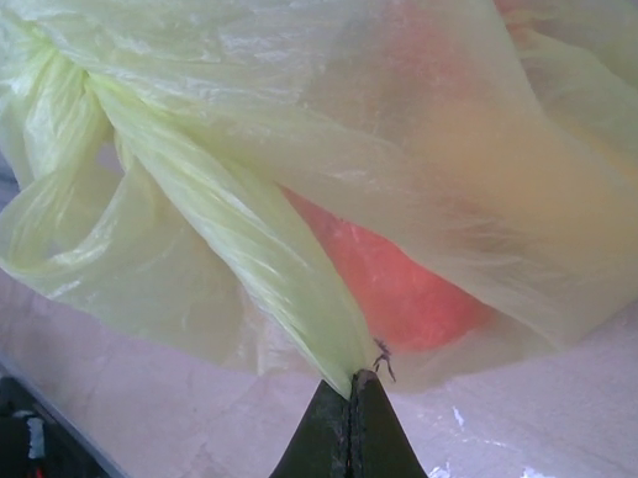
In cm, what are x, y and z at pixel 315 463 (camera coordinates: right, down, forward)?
(0.0, 2.9, 6.4)

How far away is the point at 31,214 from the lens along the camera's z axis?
0.491ft

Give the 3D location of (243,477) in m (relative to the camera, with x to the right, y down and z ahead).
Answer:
(-0.046, 0.147, 0.302)

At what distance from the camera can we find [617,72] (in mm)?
215

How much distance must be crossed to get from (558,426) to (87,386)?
1.250 ft

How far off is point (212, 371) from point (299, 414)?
8.1 centimetres

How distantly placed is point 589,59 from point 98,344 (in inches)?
16.67

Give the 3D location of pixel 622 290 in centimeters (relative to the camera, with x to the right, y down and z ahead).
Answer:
(12.4, 2.1, 19.1)

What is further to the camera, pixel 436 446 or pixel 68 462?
pixel 68 462

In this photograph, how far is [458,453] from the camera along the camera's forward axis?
22.7 centimetres

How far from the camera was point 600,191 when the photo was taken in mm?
176

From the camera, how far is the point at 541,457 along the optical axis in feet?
0.672

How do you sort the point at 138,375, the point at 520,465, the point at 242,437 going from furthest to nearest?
the point at 138,375
the point at 242,437
the point at 520,465

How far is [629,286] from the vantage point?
19.1 centimetres

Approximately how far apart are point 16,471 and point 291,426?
0.277 metres

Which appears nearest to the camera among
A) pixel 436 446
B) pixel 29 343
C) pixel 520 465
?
pixel 520 465

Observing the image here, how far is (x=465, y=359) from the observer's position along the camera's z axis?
0.232 m

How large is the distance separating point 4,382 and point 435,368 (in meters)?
0.469

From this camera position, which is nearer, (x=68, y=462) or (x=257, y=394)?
(x=257, y=394)

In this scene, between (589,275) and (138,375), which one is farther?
(138,375)

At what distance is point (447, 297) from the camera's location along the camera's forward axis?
19.9 centimetres

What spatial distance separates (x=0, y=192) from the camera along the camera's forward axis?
2.201 feet

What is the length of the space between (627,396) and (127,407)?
345 mm
